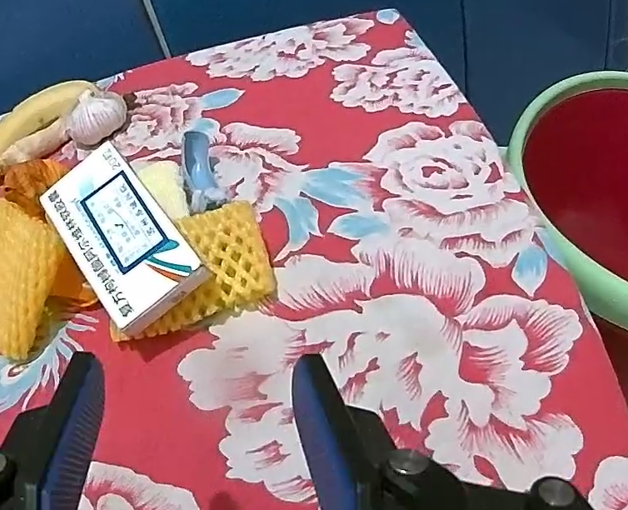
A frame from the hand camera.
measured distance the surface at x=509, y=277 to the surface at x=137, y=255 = 0.18 m.
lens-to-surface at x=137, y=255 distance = 0.23 m.
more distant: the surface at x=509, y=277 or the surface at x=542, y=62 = The surface at x=542, y=62.
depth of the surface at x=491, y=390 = 0.21 m.
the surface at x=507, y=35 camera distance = 0.79 m.
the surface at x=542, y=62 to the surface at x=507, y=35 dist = 0.11 m.
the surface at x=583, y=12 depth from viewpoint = 0.80 m.
